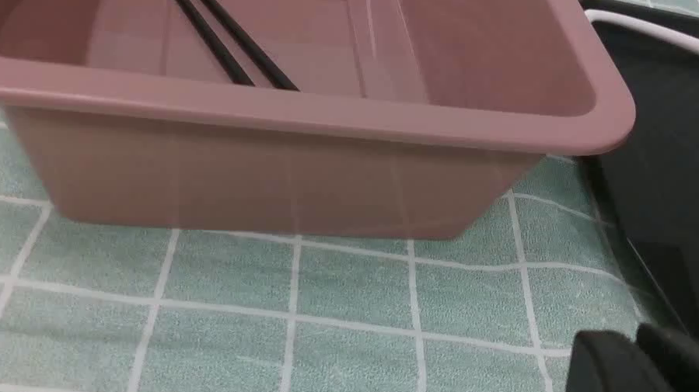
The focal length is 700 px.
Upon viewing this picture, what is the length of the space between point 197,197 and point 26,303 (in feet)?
0.212

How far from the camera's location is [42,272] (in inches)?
9.47

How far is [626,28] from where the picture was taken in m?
0.444

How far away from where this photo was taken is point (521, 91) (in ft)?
0.925

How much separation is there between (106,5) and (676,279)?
28.9 cm

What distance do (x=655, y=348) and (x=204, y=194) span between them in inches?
6.58

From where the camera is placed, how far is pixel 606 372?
99mm

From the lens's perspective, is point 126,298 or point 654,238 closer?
point 126,298

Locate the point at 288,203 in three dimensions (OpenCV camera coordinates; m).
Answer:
(-0.022, 0.003, 0.251)

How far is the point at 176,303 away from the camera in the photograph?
243 mm

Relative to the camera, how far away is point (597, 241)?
31.1cm

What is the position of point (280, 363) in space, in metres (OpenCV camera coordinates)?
(-0.023, 0.057, 0.236)

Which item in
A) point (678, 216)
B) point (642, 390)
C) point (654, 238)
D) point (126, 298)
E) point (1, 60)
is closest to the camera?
point (642, 390)

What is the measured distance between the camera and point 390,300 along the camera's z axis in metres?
0.265

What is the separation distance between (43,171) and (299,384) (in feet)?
0.352

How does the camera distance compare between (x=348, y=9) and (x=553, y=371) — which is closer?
(x=553, y=371)

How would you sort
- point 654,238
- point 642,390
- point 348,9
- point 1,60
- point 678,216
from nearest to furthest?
1. point 642,390
2. point 1,60
3. point 654,238
4. point 678,216
5. point 348,9

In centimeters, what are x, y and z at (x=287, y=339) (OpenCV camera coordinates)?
(-2.2, 5.0, 24.3)

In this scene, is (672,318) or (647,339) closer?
(647,339)

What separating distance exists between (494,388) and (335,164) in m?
0.099

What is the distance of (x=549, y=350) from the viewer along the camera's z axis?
0.866 ft

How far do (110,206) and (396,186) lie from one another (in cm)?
10.0

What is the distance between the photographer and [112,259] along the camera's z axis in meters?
0.250
